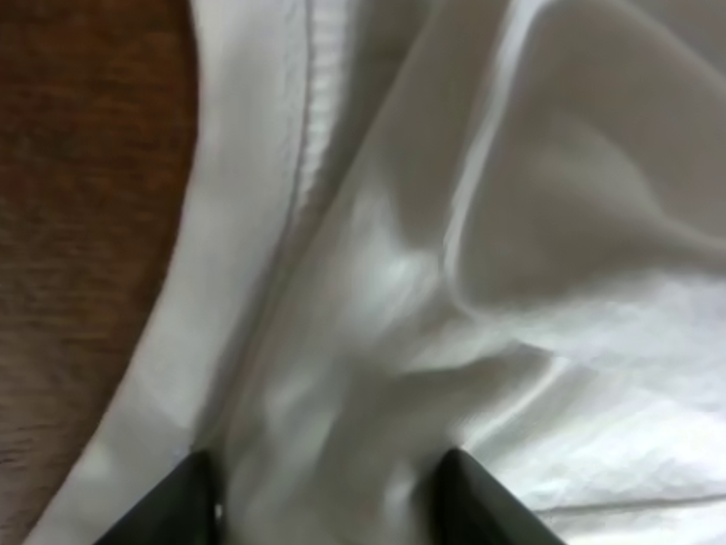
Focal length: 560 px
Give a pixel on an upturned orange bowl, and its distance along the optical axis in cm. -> not visible
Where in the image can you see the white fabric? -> (x=519, y=230)
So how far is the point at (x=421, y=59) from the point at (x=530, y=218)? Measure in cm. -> about 2.9 centimetres
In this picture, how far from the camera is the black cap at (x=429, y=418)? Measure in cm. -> not in frame
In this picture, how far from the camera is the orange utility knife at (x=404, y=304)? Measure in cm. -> not found
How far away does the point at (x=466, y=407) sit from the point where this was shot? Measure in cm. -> about 9.2 centimetres
